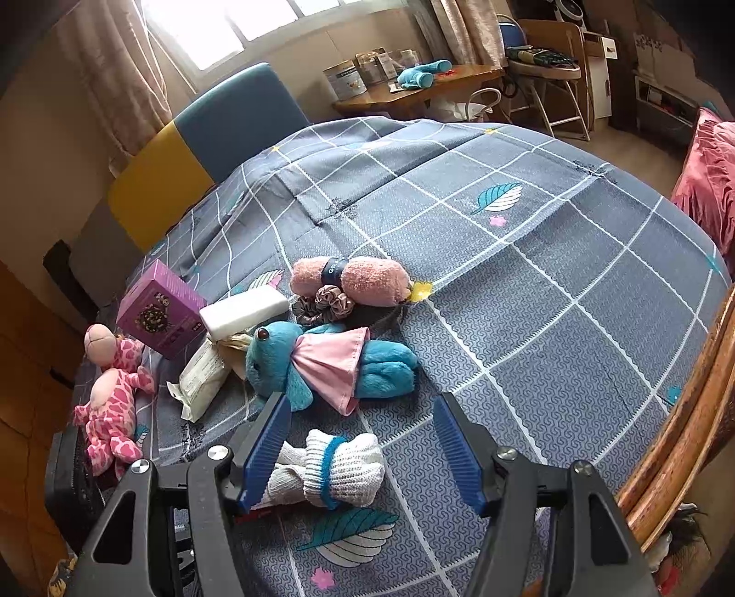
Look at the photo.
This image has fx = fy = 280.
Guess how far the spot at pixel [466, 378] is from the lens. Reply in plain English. The estimated depth of the spot at pixel [466, 378] from the camera is 19 cm.
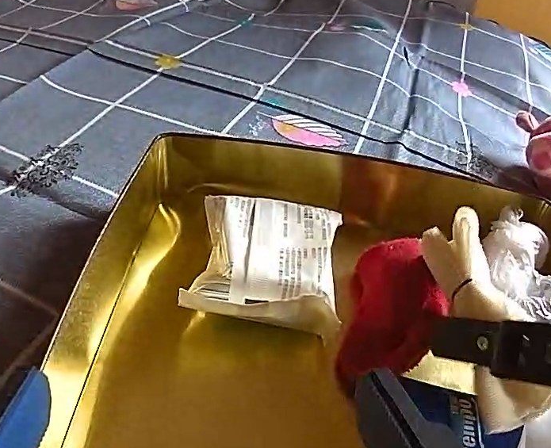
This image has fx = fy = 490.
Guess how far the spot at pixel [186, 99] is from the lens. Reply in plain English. The estimated depth of the spot at pixel [186, 99] from the camera is 43 cm.
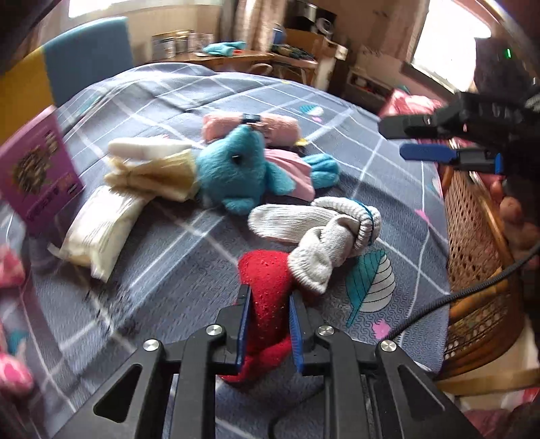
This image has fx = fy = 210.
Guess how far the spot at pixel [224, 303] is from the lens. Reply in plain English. The estimated depth of the spot at pixel [224, 303] from the camera is 14 cm.
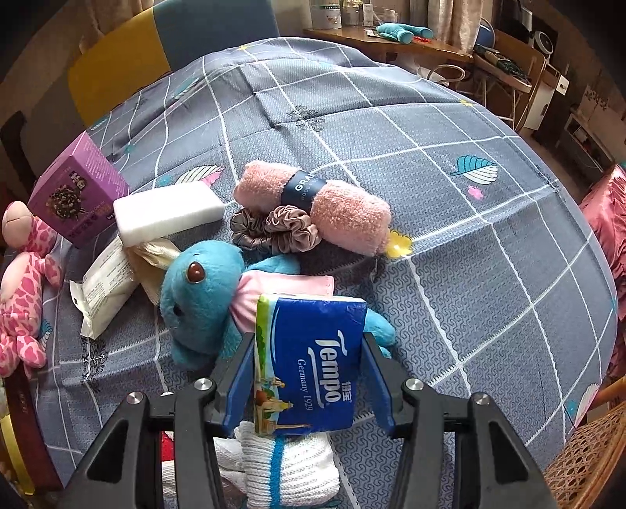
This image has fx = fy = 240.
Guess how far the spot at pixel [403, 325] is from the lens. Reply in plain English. The estimated depth of the spot at pixel [403, 325] from the camera is 15 cm.
